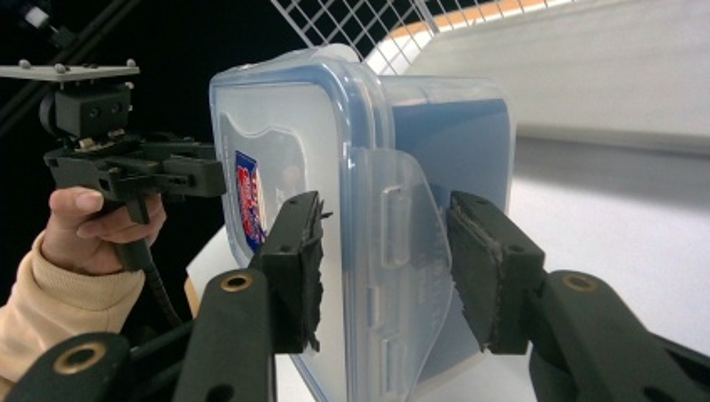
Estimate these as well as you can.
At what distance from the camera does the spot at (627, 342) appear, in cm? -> Estimated at 5.4 cm.
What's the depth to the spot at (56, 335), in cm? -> Maybe 32.3 cm.
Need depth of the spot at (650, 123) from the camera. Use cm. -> Close to 21.6 cm.
